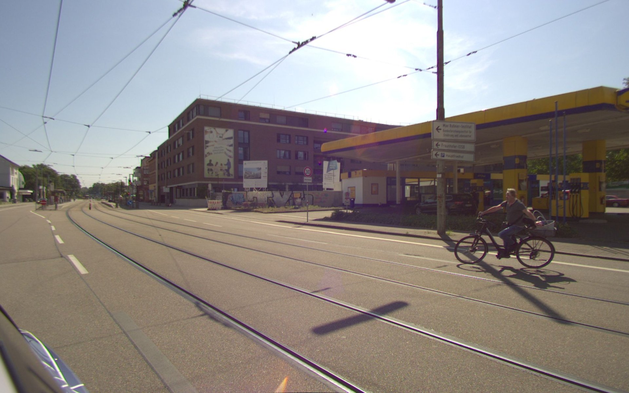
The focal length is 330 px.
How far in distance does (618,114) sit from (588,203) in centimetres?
410

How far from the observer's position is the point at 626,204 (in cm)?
3497

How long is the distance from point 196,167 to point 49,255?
157 ft

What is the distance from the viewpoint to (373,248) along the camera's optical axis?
9.58 meters

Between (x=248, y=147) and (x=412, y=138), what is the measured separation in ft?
140

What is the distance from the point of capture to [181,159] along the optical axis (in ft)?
211

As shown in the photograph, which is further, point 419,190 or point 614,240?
point 419,190

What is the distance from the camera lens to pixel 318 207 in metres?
33.0

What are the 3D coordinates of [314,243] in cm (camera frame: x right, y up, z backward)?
(16, -154, -1066)

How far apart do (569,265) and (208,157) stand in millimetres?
53577

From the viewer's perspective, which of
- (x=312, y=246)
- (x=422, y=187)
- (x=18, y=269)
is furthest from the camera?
(x=422, y=187)

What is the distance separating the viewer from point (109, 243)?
428 inches

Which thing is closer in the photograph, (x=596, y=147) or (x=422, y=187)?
(x=596, y=147)

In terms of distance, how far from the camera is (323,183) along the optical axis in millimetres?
49508

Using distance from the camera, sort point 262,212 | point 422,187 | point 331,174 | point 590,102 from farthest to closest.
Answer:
point 331,174
point 422,187
point 262,212
point 590,102

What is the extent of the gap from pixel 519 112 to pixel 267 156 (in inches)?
1900

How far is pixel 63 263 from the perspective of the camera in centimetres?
748

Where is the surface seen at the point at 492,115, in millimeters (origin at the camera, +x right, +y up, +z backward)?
(8854, 3776, -15816)

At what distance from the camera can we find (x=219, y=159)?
55.7 meters

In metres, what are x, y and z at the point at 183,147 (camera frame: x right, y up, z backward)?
(-24.17, 8.96, -62.52)

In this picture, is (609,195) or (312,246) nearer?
(312,246)

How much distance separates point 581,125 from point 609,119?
1.19 m

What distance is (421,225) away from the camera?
635 inches
